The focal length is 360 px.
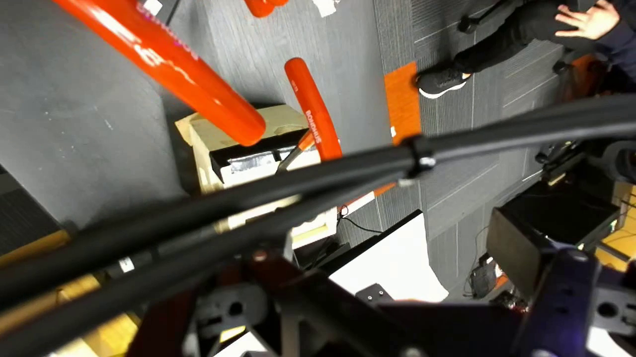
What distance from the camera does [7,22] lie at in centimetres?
34.6

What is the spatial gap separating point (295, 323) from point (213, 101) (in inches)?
4.06

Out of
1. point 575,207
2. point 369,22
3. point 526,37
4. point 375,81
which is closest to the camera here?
point 369,22

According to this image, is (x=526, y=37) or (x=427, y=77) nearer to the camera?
(x=526, y=37)

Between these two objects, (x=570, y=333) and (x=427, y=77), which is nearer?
(x=570, y=333)

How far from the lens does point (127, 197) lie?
1.572 ft

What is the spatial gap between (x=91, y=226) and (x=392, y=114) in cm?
144.2

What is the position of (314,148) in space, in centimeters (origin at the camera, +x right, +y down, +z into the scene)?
(-0.7, -3.7, 42.4)

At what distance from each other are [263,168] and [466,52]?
1.472 meters

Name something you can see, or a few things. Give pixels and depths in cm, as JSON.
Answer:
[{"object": "box", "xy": [283, 116], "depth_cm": 49.1}]

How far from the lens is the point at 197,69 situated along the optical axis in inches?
5.86

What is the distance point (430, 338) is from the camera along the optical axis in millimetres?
78

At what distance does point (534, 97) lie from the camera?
2201 mm

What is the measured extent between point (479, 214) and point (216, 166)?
2.517 meters

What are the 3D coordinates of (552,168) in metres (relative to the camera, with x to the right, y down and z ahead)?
(1.625, -0.078, 2.559)

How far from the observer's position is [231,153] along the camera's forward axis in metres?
0.393

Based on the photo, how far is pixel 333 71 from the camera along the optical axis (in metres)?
0.548

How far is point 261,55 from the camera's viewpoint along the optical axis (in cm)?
48.3
